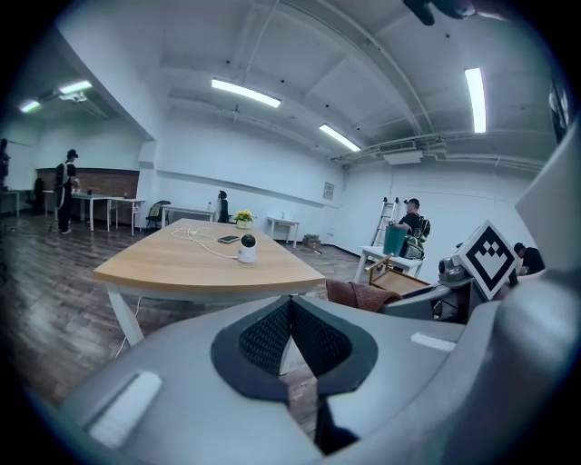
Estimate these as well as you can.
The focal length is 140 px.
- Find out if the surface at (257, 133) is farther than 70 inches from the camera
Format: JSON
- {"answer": true}
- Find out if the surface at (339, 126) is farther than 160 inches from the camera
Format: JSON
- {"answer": false}
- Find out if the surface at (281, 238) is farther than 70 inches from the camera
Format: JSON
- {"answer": true}
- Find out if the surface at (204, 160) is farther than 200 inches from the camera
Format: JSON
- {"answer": false}
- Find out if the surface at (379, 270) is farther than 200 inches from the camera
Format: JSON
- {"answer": false}
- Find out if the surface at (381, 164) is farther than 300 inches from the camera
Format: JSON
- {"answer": false}
